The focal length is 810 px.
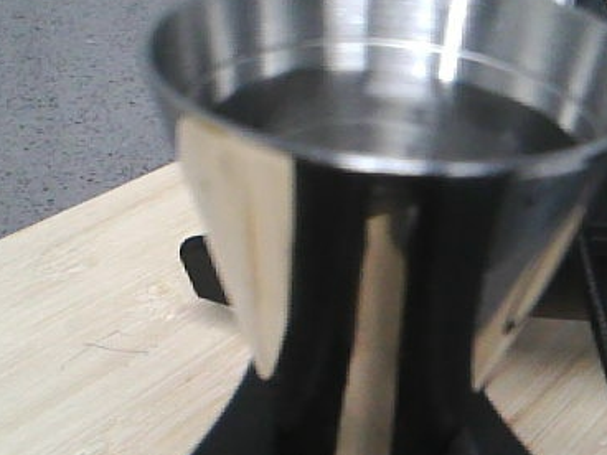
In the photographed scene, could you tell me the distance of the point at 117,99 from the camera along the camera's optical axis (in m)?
0.421

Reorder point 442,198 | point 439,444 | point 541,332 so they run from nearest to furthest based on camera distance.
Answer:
point 442,198 < point 439,444 < point 541,332

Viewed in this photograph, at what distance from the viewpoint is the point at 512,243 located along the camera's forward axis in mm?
66

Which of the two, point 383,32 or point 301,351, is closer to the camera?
point 301,351

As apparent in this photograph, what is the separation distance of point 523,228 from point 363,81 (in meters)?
0.039

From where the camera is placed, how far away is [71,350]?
261 mm

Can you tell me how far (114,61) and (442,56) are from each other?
38.3cm

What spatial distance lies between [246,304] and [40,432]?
0.178 metres

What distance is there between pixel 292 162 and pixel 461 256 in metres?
0.016

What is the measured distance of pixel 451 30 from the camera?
0.097 meters

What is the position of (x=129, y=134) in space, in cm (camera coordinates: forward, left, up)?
(39.4, 8.3, 4.5)

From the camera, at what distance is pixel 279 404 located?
8.6 cm

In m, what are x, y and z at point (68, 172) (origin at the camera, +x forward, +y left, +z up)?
(0.369, 0.104, 0.025)

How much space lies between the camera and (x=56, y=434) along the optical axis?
0.776 feet

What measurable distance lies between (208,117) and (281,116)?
31 millimetres

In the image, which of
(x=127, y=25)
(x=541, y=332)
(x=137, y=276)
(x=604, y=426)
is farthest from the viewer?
(x=127, y=25)

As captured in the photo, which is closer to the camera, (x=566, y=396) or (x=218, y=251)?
(x=218, y=251)

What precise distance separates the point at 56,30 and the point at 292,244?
0.458 meters

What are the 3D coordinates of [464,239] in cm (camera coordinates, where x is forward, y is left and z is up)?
(6.4, -1.3, -0.1)

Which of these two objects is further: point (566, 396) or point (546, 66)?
point (566, 396)

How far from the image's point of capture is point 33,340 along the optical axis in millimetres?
265

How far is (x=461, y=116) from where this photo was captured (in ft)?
0.316

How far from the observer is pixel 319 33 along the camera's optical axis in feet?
0.322
